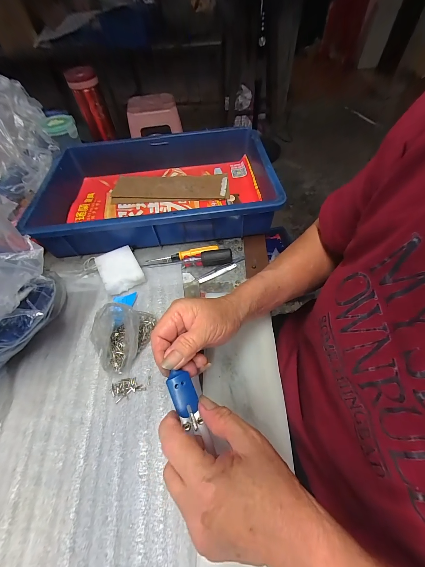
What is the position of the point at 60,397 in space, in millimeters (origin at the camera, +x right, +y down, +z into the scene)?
(-185, 139, 285)

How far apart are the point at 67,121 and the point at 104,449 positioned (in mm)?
650

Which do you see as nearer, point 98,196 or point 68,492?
point 68,492

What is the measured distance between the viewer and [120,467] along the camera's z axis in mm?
242

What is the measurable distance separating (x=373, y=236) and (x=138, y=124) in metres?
1.55

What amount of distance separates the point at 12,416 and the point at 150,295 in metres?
0.21

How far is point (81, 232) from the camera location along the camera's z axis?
0.36 metres

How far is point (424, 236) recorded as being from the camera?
0.14m

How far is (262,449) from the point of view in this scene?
16.3 cm

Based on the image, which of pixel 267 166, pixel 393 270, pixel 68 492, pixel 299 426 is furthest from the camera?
pixel 267 166

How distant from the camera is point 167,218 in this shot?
360 millimetres

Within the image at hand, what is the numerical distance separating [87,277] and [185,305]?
25.2cm

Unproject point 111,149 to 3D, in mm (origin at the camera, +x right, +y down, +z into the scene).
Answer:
(-229, -303, 531)

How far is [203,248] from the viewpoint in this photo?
39.7 cm

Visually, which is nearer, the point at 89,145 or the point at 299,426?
the point at 299,426

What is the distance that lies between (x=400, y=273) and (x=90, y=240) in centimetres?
40.9

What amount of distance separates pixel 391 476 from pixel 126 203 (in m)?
0.55

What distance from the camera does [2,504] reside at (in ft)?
0.76

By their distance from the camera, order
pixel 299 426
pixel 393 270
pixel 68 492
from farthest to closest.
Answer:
pixel 299 426 → pixel 68 492 → pixel 393 270

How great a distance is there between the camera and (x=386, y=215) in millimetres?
172

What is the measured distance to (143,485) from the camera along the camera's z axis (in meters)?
0.23

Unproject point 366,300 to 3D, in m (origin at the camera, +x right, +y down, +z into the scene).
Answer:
(0.123, 0.013, 0.187)

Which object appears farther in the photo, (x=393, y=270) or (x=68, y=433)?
(x=68, y=433)
